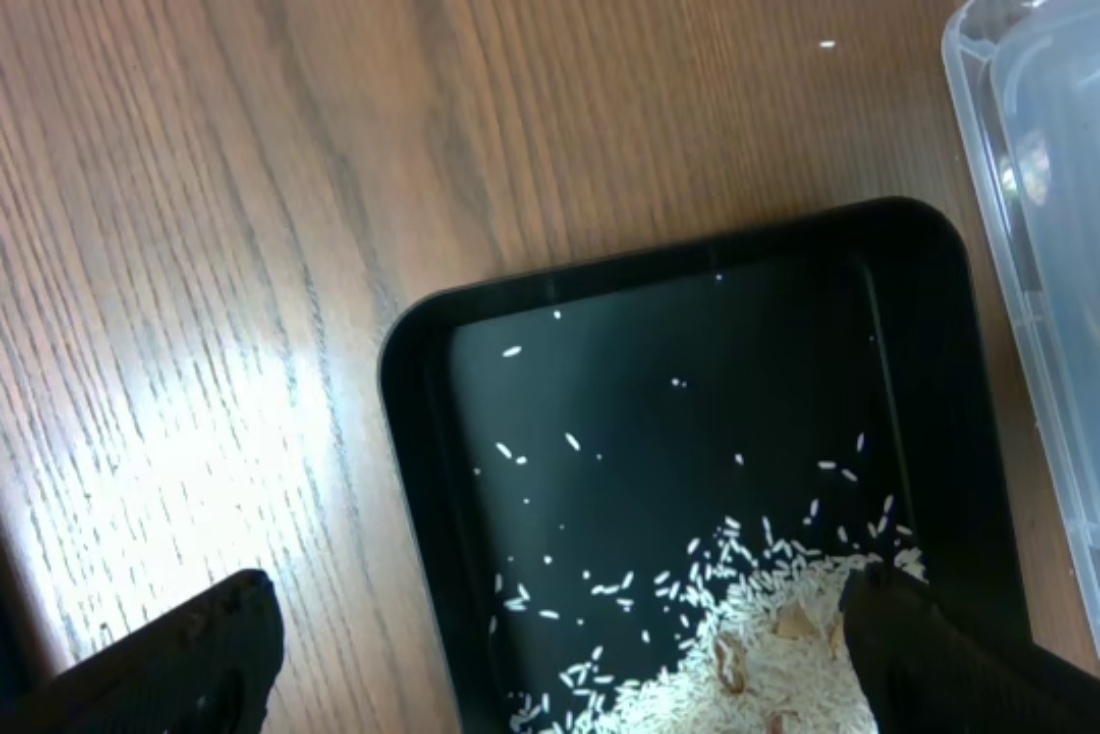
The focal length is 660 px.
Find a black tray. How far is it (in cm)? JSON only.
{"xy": [805, 317], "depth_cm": 24.5}
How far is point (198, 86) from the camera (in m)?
0.225
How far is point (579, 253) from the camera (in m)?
0.240
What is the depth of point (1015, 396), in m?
0.257
